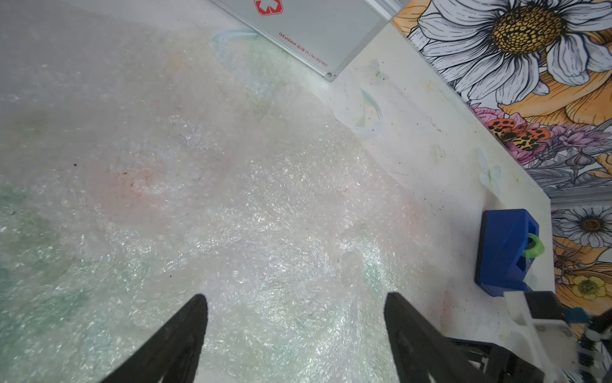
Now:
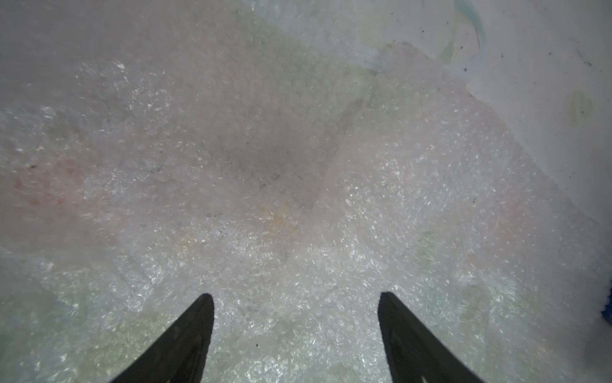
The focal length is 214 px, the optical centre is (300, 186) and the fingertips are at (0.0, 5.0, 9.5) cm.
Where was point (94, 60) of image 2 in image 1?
[170, 114]
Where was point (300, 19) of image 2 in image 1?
[282, 99]
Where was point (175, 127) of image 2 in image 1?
[211, 154]
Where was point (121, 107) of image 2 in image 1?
[181, 141]
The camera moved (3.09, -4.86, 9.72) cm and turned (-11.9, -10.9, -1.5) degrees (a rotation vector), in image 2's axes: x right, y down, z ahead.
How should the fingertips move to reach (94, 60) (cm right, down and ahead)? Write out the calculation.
Match in image 1: (170, 114)
Lens distortion: small
Corrected for the turn = (170, 114) rotated by (11.9, 10.9, 1.5) degrees = (214, 67)
Disparity in x = 214 - 94 = 120 px
Pixels from centre = 214 - 300 = -86 px
Depth = (focal length * move right - pixels from centre * move ahead) / disparity = (214 * 3.09 - (-86) * 9.72) / 120 = (661.26 - (-835.92)) / 120 = 1497.18 / 120 = 12.5 cm
Right of the camera ~ -12.0 cm
Down from the camera ~ -6.9 cm
From the fingertips = (right, down, depth) - fingertips = (-12.0, -6.9, 12.5) - (0.0, 5.0, 9.5) = (-12.0, -11.9, 3.0) cm
Would closing now pinch that exact spot? no
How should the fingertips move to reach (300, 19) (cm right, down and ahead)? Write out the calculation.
Match in image 1: (282, 99)
Lens distortion: small
Corrected for the turn = (282, 99) rotated by (11.9, 10.9, 1.5) degrees = (326, 41)
Disparity in x = 326 - 300 = 26 px
Pixels from centre = 326 - 300 = 26 px
Depth = (focal length * move right - pixels from centre * move ahead) / disparity = (214 * 3.09 - 26 * 9.72) / 26 = (661.26 - 252.72) / 26 = 408.54 / 26 = 15.7 cm
Right of the camera ~ 0.0 cm
Down from the camera ~ -11.5 cm
From the fingertips = (right, down, depth) - fingertips = (0.0, -11.5, 15.7) - (0.0, 5.0, 9.5) = (0.0, -16.5, 6.2) cm
Would closing now pinch that exact spot? no
